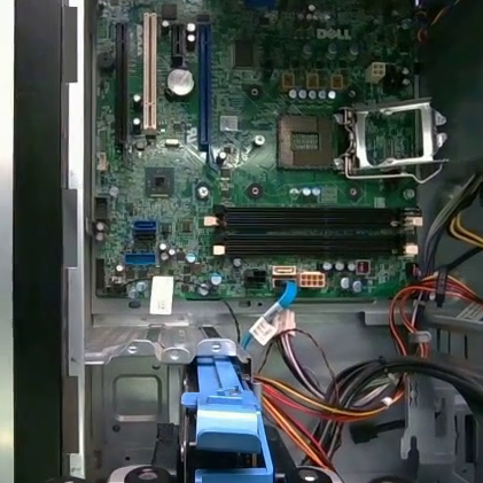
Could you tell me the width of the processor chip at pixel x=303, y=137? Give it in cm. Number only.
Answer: 4.1
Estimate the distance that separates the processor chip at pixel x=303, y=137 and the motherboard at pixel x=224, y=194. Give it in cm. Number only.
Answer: 7.4
